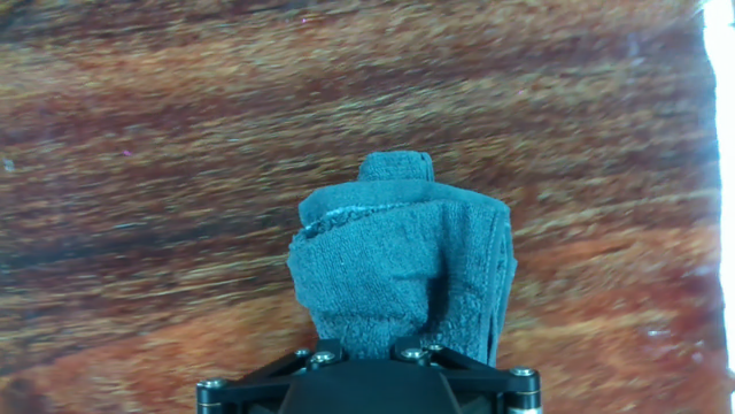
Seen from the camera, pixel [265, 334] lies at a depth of 0.306 meters.
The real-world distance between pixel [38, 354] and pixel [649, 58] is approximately 0.400 meters.
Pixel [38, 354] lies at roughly 0.302 meters from the camera.
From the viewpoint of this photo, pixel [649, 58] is 0.310 meters away.
